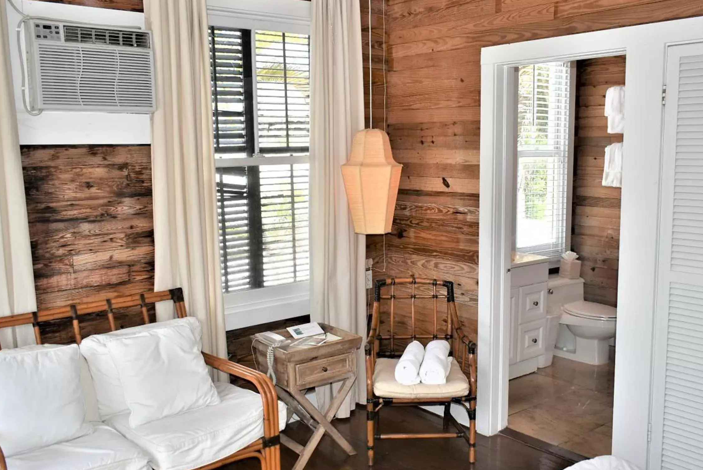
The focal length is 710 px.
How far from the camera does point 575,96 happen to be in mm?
5364

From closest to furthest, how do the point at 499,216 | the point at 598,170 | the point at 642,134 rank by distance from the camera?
the point at 642,134
the point at 499,216
the point at 598,170

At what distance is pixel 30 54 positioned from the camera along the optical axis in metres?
3.01

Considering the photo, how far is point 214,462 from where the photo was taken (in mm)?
2917

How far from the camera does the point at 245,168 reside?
387 centimetres

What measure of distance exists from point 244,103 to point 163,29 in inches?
25.3

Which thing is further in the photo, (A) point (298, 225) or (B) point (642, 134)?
(A) point (298, 225)

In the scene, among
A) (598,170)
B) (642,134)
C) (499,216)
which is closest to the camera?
(642,134)

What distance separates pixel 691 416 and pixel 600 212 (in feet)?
8.68

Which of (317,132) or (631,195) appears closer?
(631,195)

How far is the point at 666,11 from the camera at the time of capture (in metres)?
2.89

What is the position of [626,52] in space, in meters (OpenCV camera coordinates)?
(1.19, -0.79, 3.03)

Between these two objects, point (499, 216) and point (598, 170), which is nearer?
point (499, 216)

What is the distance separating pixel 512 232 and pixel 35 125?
316 cm

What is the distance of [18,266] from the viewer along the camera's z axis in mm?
3031

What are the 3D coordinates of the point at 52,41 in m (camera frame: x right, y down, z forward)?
(-1.25, -0.81, 3.03)

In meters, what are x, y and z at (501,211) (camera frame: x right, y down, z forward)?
(0.80, -0.12, 3.74)

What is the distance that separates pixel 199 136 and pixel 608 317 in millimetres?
2950

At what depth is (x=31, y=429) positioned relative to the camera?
8.82 feet

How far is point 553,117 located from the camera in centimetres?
533

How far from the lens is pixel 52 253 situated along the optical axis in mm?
3221

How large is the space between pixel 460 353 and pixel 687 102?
6.01 feet

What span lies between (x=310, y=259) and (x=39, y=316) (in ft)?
4.83
